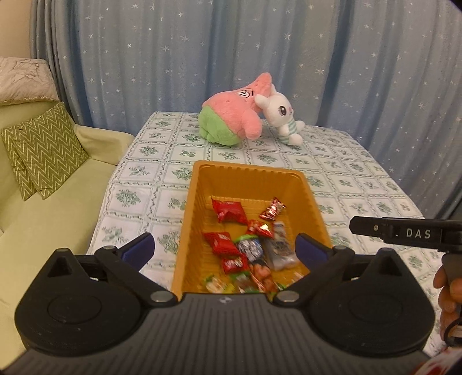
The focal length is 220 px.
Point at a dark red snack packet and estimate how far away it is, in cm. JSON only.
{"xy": [228, 211], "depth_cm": 34.7}
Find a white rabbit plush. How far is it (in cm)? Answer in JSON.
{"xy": [276, 108], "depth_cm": 53.5}
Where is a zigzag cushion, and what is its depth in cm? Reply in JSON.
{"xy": [48, 147], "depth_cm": 74.8}
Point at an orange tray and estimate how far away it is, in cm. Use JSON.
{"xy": [252, 185], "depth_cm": 40.5}
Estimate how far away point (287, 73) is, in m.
0.747
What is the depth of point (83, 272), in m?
0.064
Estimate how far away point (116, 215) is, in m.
0.340
